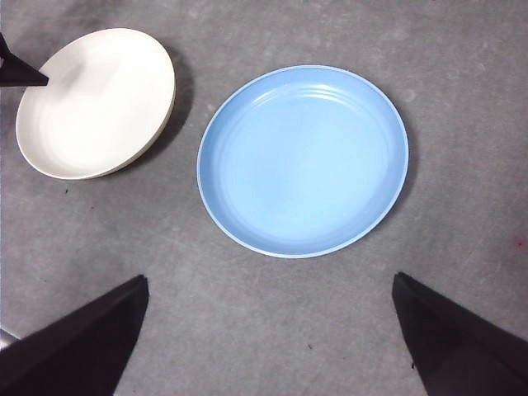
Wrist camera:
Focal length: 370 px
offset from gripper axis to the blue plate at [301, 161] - 3.1 cm to the right; 2.9 cm down
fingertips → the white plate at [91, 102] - 42.6 cm
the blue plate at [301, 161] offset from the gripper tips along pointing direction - 25.6 cm
